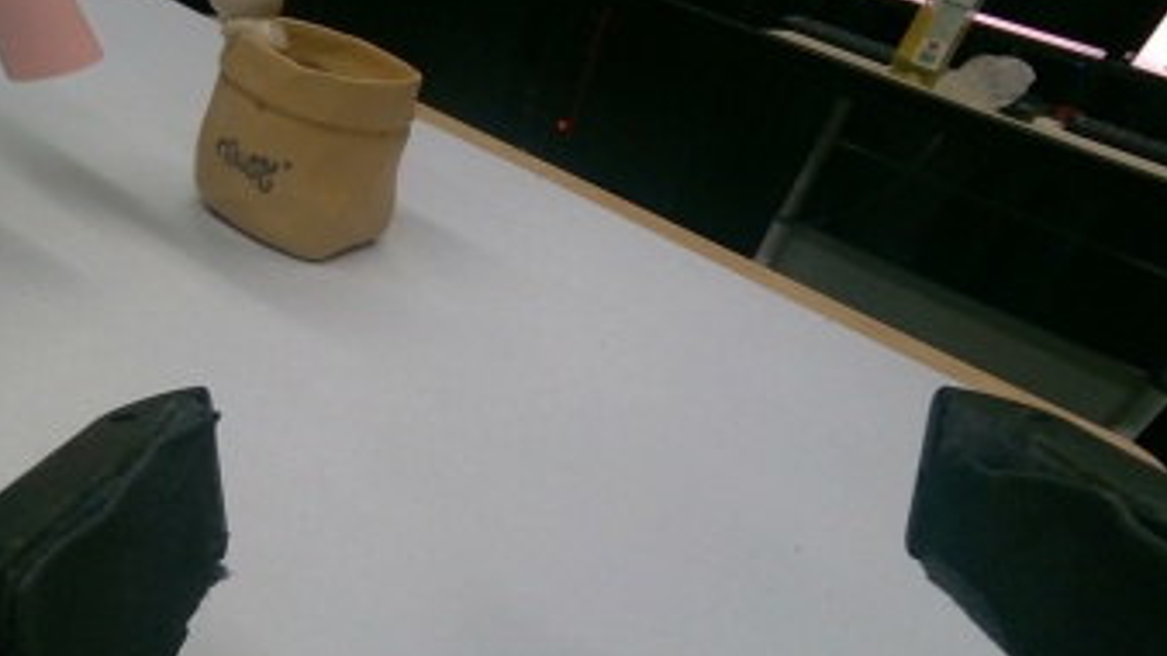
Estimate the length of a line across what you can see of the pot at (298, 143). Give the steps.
Real size ≈ 8.1 cm
Opposite edges: (209, 100), (412, 115)
Apparent size = sqrt((412 - 209)^2 + (115 - 100)^2) = 204 px
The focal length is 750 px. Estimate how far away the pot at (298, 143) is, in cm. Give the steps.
Distance from the camera = focal length * real size / apparent size = 750 * 8.1 / 204 = 29.8 cm
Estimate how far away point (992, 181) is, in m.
1.475
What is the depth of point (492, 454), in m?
0.241
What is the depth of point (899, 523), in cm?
27.1
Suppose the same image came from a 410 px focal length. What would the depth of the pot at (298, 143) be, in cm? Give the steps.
Distance from the camera = focal length * real size / apparent size = 410 * 8.1 / 204 = 16.3 cm
